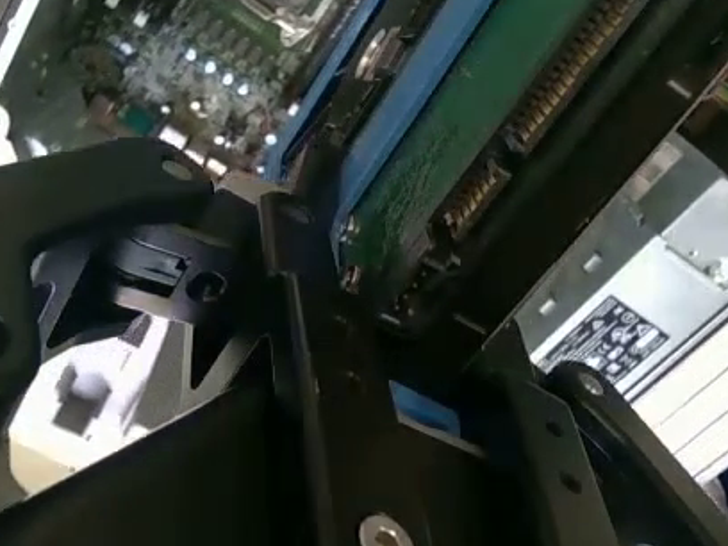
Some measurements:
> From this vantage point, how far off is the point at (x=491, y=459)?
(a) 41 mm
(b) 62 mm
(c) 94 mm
(c)
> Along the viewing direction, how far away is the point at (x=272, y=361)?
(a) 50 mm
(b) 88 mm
(b)
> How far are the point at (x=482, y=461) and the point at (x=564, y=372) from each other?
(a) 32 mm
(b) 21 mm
(a)
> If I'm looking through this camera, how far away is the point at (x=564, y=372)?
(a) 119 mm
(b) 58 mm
(a)
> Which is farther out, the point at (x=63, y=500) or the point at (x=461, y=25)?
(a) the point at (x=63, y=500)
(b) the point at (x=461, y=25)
(b)
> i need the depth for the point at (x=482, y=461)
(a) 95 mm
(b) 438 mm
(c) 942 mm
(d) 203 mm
(a)
